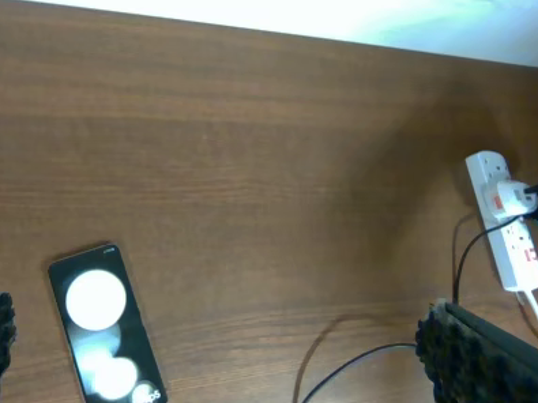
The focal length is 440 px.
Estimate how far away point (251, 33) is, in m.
0.633
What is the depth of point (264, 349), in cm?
47.9
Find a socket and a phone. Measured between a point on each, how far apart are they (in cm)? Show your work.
Socket: pixel (512, 245), depth ≈ 63.3 cm
Phone: pixel (100, 315), depth ≈ 42.7 cm
Offset across the image ≈ 53.7 cm
Depth offset = 63.3 - 42.7 = 20.6 cm
Distance = sqrt(offset across the image^2 + depth offset^2) = sqrt(53.7^2 + 20.6^2) = 57.5 cm
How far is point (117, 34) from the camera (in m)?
0.553
